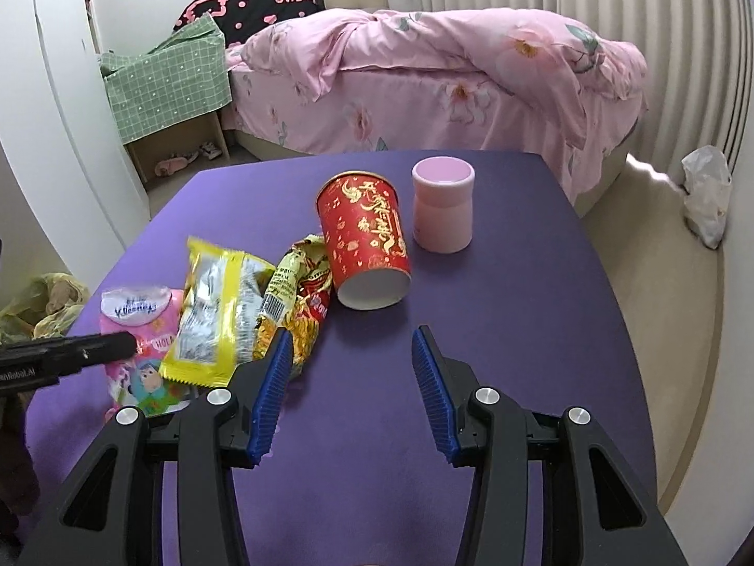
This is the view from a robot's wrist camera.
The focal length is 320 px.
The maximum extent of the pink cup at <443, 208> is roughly 3 inches.
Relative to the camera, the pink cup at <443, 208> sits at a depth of 9 inches.
